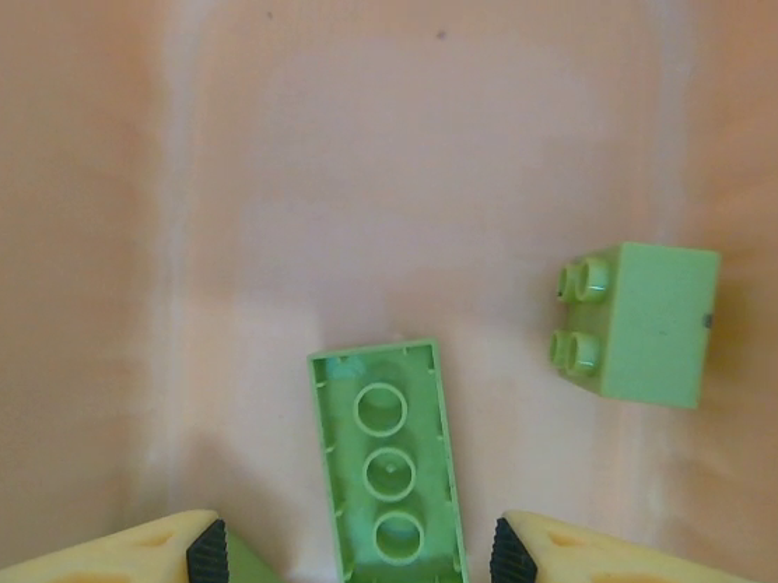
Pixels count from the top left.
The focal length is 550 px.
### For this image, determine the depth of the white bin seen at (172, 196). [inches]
About 5.8 in

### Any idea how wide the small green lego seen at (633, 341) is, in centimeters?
About 3.0 cm

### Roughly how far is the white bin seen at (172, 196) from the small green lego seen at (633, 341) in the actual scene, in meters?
About 0.118 m

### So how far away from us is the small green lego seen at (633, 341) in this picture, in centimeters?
About 10.8 cm

